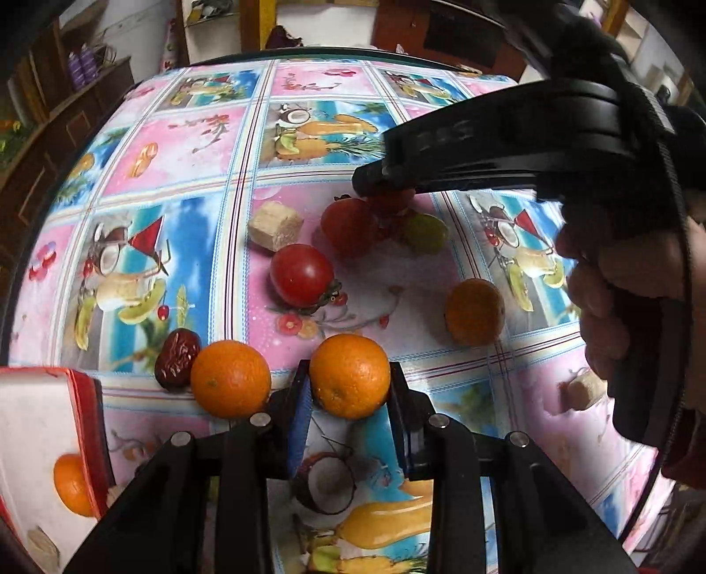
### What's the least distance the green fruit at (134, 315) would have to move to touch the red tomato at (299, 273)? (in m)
0.068

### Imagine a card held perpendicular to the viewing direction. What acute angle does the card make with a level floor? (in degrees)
27

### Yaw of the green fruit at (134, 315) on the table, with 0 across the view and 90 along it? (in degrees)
42

